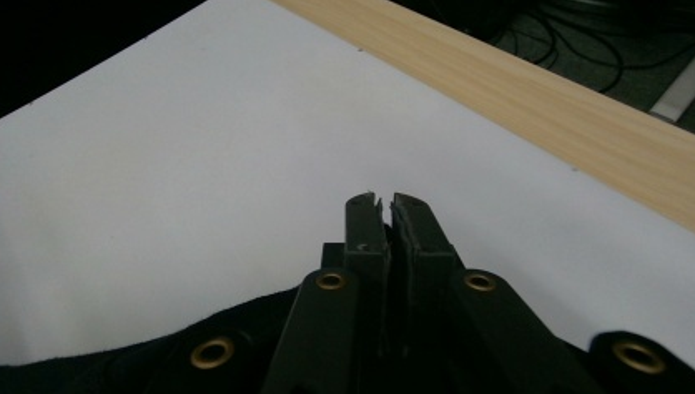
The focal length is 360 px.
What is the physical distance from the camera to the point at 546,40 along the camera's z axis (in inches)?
49.55

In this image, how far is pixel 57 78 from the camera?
383 mm

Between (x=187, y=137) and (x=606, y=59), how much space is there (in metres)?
1.38

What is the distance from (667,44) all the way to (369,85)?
139.8 centimetres

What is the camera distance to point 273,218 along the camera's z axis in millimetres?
243

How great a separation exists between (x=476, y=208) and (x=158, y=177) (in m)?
0.23

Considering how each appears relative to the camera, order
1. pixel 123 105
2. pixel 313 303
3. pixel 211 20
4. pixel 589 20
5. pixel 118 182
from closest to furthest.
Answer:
pixel 313 303, pixel 118 182, pixel 123 105, pixel 211 20, pixel 589 20

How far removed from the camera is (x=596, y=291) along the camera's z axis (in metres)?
0.19

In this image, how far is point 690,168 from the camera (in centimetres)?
24.7

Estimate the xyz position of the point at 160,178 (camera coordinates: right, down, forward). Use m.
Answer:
(-0.144, -0.014, 0.276)

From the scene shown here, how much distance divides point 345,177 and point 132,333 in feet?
0.54

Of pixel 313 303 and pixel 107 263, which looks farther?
pixel 107 263

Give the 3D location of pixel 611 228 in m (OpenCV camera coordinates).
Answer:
(0.154, 0.018, 0.210)

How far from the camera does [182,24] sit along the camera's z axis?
1.285ft

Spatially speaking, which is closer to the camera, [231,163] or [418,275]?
[418,275]

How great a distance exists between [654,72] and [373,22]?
1.20 meters

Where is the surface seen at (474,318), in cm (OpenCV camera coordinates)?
(2.2, 2.1, 6.2)

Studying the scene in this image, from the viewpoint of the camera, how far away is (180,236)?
0.805ft

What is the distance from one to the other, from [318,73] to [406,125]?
0.323ft

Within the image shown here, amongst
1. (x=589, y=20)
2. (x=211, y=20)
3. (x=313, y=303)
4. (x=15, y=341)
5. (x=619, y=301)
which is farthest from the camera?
(x=589, y=20)

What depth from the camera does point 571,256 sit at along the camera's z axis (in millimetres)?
204

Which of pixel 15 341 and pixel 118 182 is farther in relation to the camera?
pixel 118 182

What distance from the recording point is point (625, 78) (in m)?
1.12
